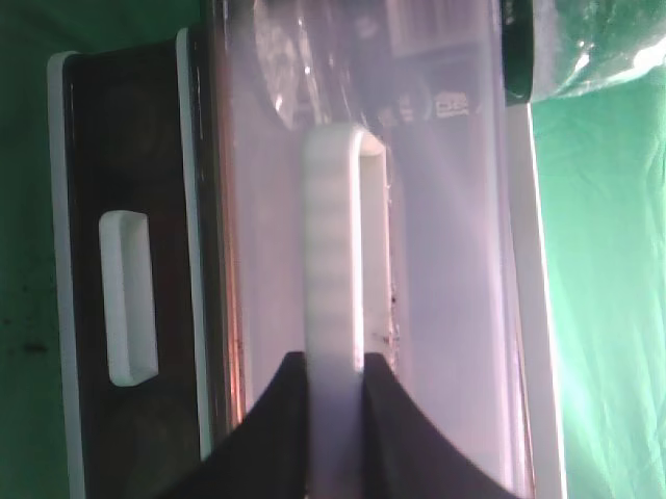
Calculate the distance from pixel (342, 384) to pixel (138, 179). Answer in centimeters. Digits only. 28.0
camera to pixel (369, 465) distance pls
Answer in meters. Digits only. 0.088
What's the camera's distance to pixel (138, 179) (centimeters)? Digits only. 33.8
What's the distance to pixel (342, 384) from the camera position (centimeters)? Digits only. 9.9
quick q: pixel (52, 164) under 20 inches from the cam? yep
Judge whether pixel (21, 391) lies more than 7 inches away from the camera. yep
